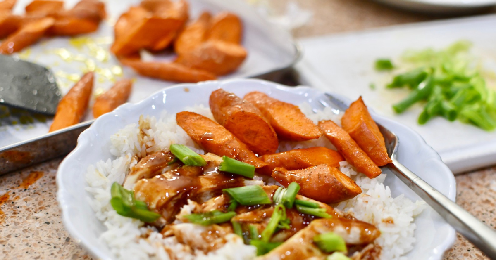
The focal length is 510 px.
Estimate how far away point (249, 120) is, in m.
0.315
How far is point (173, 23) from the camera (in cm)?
51.4
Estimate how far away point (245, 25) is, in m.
0.545
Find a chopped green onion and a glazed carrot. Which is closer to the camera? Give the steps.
Chopped green onion: pixel (210, 217), depth: about 26.0 cm
Glazed carrot: pixel (168, 71), depth: about 45.6 cm
Depths: 26.0 < 45.6
Answer: chopped green onion
